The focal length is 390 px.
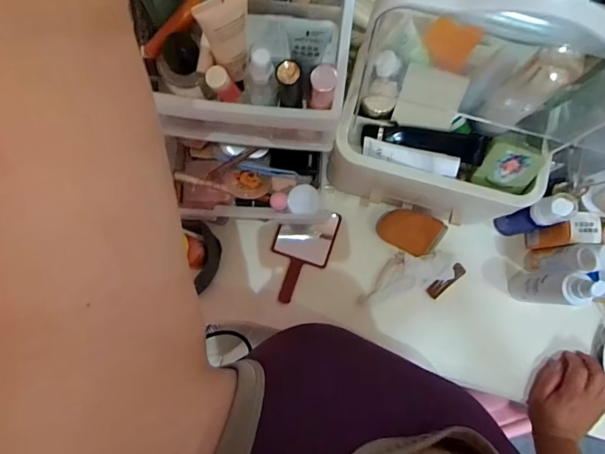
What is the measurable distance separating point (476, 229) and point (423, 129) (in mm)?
220

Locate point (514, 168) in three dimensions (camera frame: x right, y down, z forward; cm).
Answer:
(25.3, -6.9, 46.2)

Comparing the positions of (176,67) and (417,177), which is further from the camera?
(417,177)

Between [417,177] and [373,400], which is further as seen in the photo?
[417,177]

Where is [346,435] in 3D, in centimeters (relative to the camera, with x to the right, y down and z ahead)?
(4.7, 22.2, 41.4)

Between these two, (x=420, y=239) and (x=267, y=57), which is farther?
(x=420, y=239)

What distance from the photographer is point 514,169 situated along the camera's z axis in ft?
1.52

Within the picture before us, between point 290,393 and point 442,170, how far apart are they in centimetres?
30.9

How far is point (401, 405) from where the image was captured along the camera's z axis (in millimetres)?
425

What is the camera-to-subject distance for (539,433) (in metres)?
0.56

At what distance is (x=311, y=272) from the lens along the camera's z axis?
1.959ft

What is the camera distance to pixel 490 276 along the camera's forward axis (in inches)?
23.68

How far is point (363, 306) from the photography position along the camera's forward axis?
589 mm

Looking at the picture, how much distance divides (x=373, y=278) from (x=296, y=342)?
0.671 feet

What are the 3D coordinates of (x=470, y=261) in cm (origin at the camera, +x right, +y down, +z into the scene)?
(26.1, 5.4, 60.3)

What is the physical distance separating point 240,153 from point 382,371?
1.053ft

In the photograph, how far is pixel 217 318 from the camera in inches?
22.74

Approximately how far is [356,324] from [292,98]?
354 millimetres

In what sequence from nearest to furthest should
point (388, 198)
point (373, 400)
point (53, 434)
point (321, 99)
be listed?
point (53, 434) < point (321, 99) < point (373, 400) < point (388, 198)

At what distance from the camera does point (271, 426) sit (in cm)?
40.1

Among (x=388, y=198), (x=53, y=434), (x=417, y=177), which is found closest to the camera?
(x=53, y=434)

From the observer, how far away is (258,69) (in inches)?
13.44

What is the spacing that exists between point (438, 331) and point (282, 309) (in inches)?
9.37
